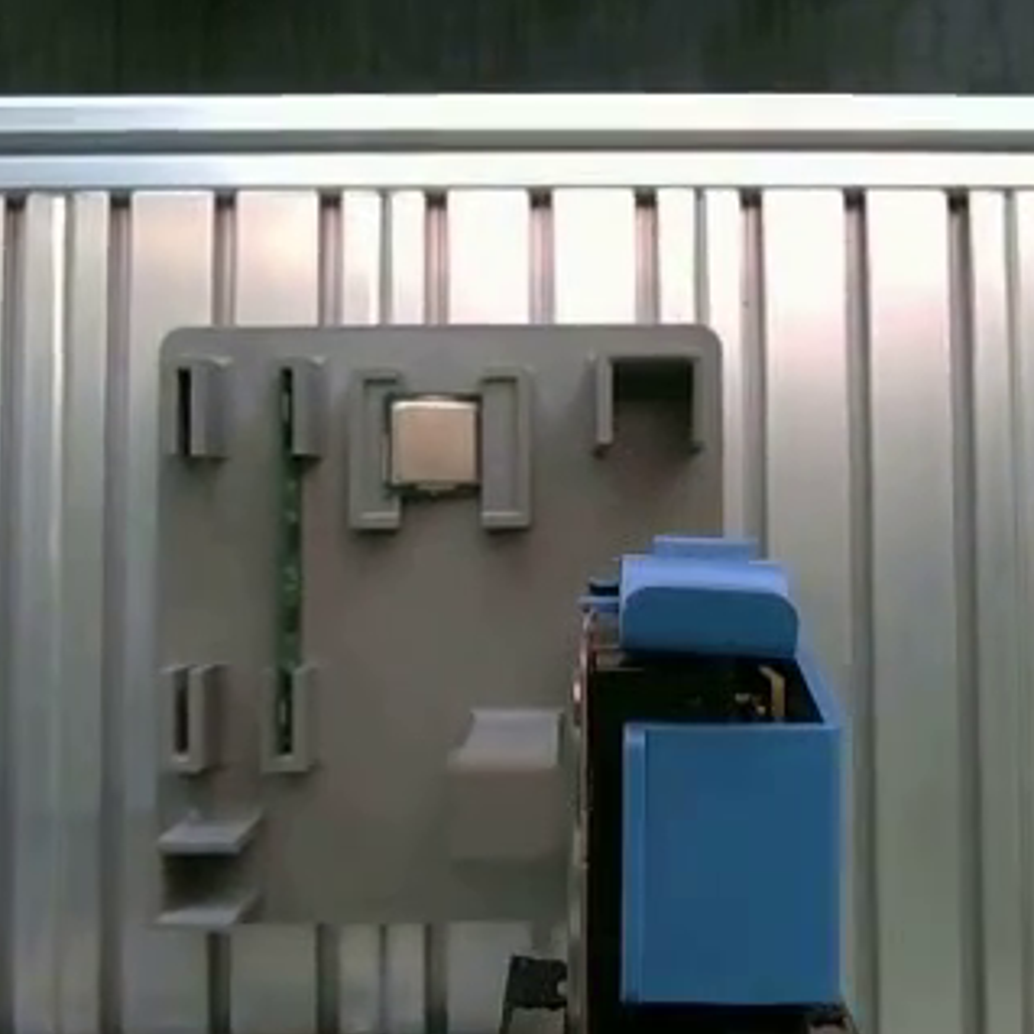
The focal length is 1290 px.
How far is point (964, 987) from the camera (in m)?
0.473
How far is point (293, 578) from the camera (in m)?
0.461
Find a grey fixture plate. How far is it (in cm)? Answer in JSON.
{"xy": [367, 747], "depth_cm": 46.4}
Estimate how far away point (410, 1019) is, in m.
0.466
